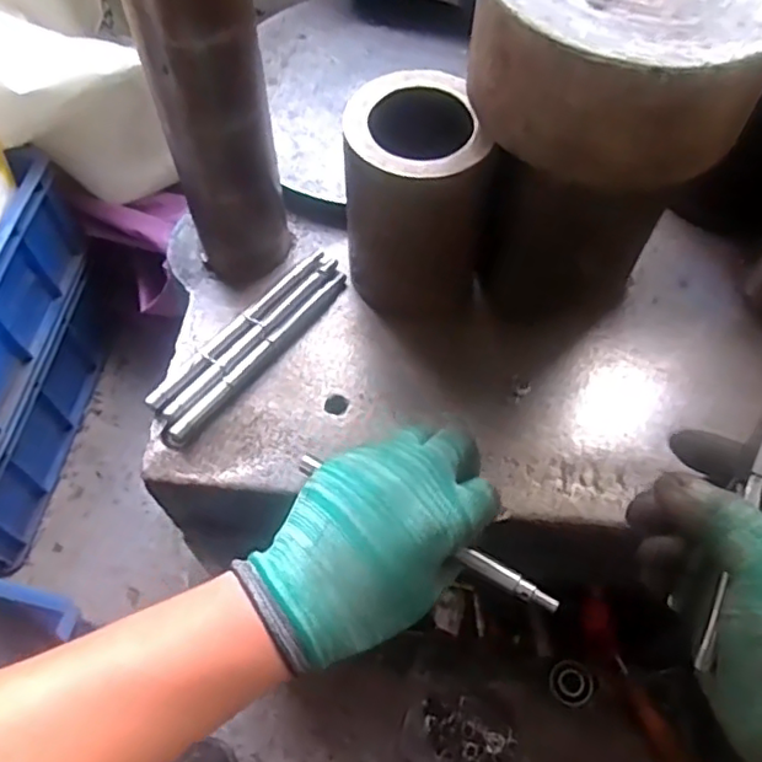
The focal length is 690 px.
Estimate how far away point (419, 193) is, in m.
0.40
